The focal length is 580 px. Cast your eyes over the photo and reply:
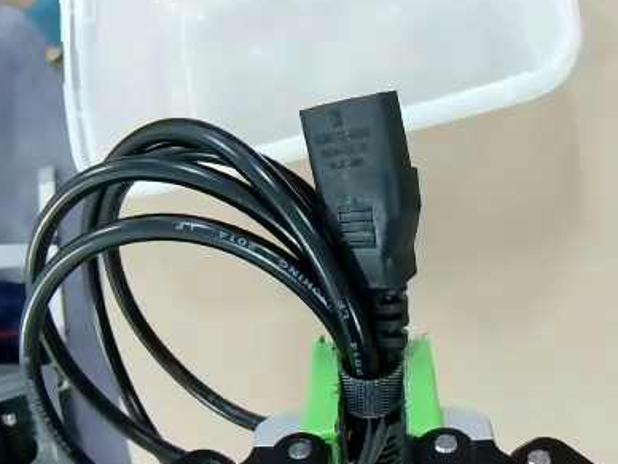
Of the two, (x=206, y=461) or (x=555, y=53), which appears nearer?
(x=206, y=461)

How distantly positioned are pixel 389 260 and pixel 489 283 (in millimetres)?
302

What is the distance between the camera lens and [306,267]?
133mm

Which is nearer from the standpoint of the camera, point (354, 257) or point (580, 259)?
point (354, 257)

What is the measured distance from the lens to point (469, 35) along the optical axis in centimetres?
40.2

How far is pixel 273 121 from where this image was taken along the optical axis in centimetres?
44.4

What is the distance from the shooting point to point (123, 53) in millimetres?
429

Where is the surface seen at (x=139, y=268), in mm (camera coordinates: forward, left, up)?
(493, 149, -32)

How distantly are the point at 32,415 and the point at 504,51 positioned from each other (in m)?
1.551

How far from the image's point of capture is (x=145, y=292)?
0.491 m

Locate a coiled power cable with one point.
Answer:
[171,238]

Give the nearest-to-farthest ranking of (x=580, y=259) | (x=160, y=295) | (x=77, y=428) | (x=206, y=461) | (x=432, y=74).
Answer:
(x=206, y=461)
(x=580, y=259)
(x=432, y=74)
(x=160, y=295)
(x=77, y=428)

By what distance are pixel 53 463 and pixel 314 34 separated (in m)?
1.464

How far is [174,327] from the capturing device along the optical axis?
482 millimetres

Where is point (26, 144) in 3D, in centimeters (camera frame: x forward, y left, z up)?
(166.2, 89.5, 27.1)

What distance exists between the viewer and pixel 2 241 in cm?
168.5

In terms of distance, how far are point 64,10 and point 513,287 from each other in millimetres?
387

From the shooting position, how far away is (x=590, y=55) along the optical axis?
0.380 meters
